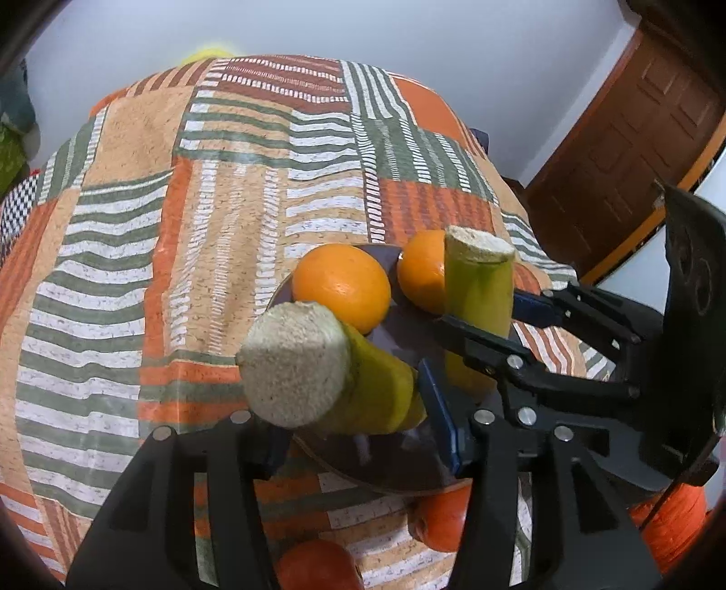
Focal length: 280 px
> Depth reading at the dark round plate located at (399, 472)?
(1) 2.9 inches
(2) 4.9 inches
2
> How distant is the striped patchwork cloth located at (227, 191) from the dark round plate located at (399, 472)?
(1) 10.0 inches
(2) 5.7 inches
1
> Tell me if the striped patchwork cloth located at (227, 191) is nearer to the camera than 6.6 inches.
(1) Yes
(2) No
2
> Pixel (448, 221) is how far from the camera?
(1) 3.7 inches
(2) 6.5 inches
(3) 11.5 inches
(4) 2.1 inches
3
